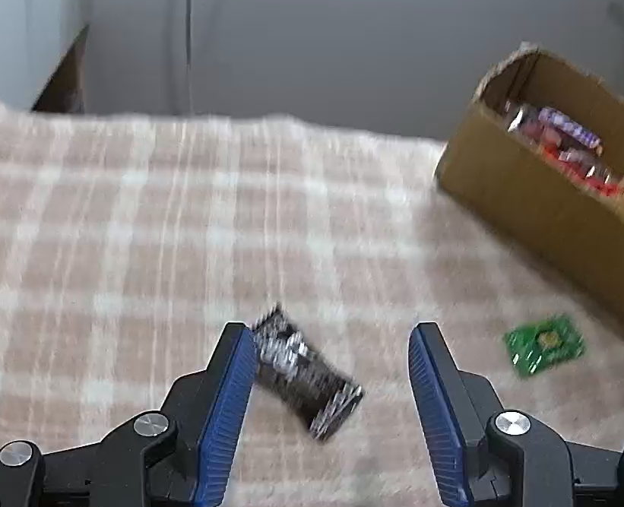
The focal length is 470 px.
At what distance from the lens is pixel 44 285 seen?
0.585 ft

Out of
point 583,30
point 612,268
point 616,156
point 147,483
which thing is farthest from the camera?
point 583,30

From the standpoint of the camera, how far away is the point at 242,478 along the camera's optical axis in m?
0.152

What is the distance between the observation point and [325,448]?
166 millimetres

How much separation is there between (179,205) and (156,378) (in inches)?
3.47

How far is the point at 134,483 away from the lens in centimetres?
6.6

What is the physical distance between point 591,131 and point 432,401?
1.110ft

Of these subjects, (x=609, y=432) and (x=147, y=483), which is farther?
(x=609, y=432)

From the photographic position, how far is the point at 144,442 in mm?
75

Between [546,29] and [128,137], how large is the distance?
675 mm

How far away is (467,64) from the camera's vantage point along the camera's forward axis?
668 millimetres

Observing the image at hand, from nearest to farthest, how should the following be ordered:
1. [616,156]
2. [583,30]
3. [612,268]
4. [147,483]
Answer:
1. [147,483]
2. [612,268]
3. [616,156]
4. [583,30]

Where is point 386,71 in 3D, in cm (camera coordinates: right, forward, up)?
(11.3, 67.2, 27.7)

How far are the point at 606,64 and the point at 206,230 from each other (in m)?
0.802

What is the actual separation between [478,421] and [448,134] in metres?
0.768

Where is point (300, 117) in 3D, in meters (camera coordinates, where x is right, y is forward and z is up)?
(-0.019, 0.728, 0.217)

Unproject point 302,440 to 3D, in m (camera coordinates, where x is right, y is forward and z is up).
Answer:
(-0.004, 0.166, -0.070)

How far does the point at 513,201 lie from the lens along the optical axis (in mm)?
239

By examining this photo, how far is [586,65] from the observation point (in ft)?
2.205

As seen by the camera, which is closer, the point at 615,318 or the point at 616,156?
the point at 615,318

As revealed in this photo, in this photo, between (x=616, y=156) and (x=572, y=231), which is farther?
(x=616, y=156)

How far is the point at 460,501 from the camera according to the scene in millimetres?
66

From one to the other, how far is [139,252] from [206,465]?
14.3cm
